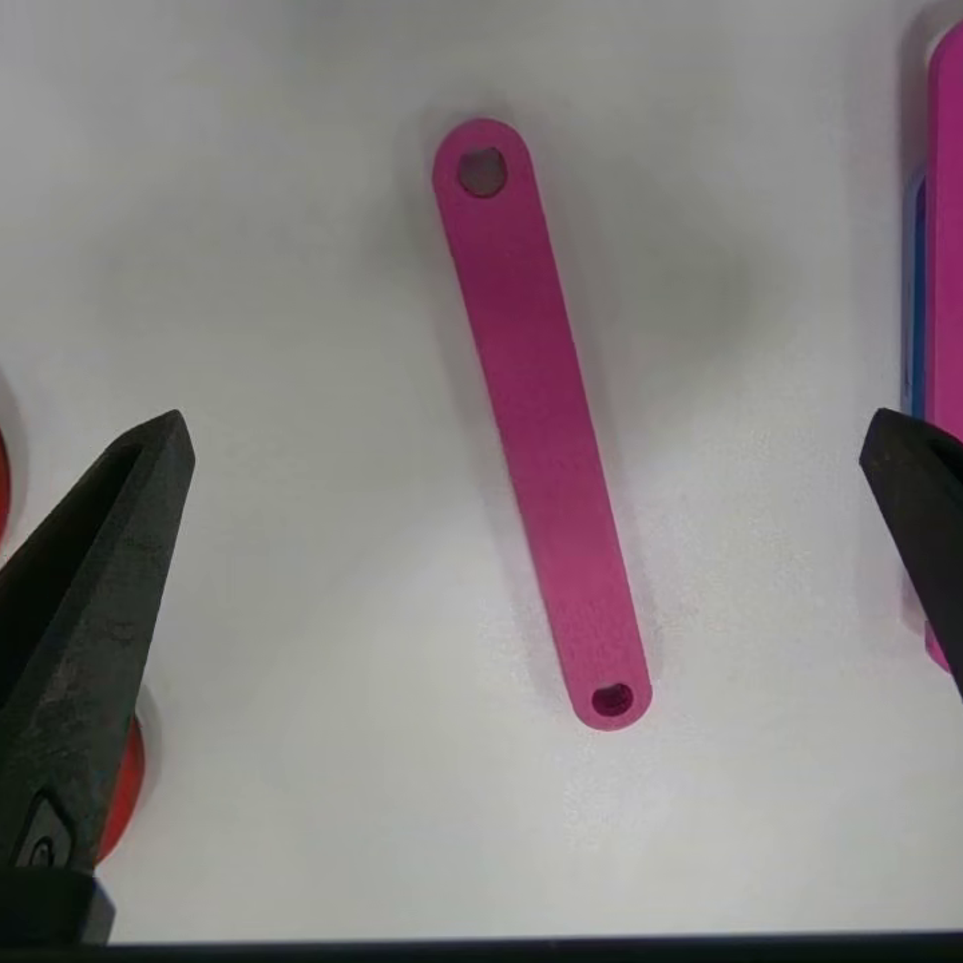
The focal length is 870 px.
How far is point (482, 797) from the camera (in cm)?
20.4
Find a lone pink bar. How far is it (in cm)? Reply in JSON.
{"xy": [542, 421], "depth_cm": 16.6}
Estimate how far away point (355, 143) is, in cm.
15.4
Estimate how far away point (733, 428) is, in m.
0.176
